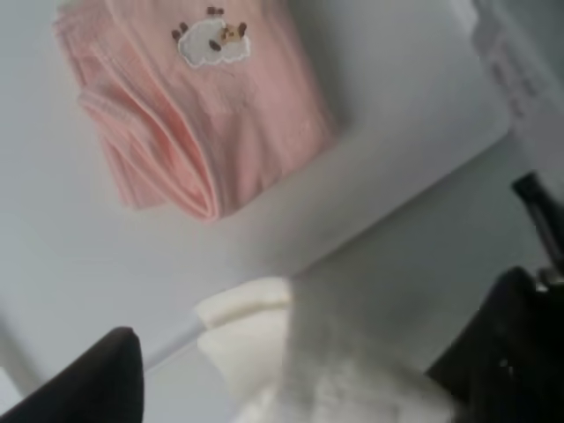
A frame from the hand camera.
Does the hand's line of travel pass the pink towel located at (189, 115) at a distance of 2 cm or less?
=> no
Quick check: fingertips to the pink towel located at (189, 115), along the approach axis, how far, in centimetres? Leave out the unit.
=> 15.8
